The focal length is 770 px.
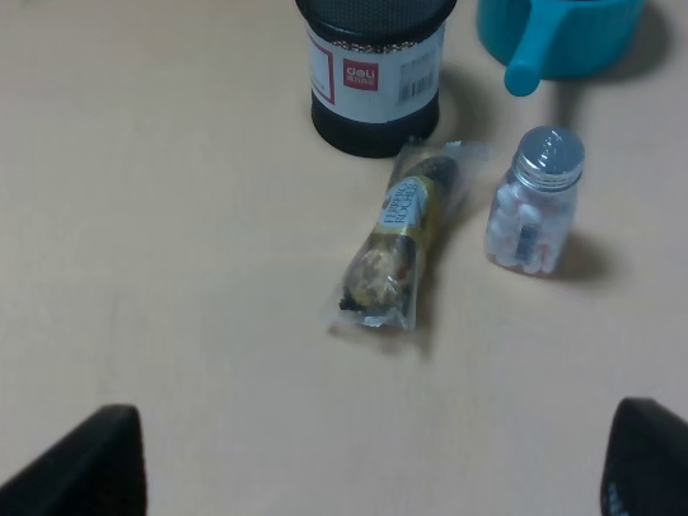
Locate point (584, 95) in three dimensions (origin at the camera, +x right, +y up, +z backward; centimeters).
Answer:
(15.8, 10.7, -51.1)

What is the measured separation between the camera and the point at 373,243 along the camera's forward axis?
40.3 centimetres

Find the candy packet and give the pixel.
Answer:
[398, 242]

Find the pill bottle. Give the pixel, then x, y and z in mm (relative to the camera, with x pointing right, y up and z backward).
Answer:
(534, 219), at (95, 19, -386)

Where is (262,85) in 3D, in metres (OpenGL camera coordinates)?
(-0.055, 0.117, -0.525)

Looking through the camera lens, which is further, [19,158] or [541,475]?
[19,158]

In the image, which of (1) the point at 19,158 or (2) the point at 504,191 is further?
(1) the point at 19,158

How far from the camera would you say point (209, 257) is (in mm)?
443

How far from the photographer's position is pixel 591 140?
488 millimetres

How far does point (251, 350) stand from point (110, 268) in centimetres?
10.0

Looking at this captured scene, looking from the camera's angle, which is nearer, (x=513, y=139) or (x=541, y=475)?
(x=541, y=475)

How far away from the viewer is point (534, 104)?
0.506 metres

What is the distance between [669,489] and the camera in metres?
0.101

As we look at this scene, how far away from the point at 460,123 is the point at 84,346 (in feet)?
0.868

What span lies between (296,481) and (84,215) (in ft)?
0.692

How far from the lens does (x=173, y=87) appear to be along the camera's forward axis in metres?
0.527

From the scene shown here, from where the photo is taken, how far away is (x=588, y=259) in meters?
0.435

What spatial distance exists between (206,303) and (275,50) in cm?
21.1

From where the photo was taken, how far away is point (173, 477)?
0.369 metres
